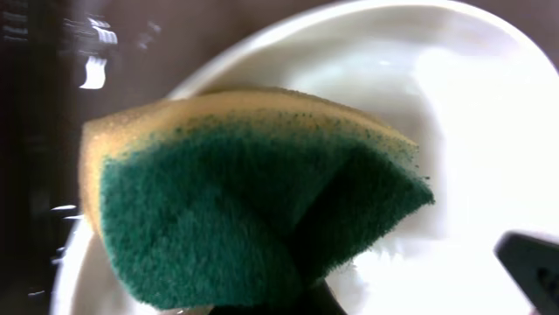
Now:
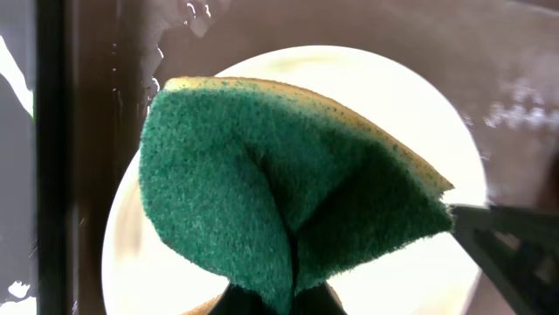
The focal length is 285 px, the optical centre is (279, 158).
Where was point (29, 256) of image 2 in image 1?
out of view
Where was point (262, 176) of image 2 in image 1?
moved
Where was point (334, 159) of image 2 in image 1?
moved
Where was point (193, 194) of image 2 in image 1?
moved
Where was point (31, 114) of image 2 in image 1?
out of view
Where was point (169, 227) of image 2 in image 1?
moved
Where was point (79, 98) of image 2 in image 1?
out of view
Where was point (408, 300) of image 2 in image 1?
out of view
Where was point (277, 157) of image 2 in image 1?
moved
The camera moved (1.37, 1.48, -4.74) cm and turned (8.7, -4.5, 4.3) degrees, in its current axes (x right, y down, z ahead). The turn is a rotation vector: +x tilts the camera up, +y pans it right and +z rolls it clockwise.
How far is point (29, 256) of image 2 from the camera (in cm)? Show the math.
Same point in image 1: out of view, so can't triangulate
Depth ≈ 11.9 cm
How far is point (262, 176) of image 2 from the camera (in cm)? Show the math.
Same point in image 1: it moved, so can't triangulate
Depth ≈ 6.6 cm
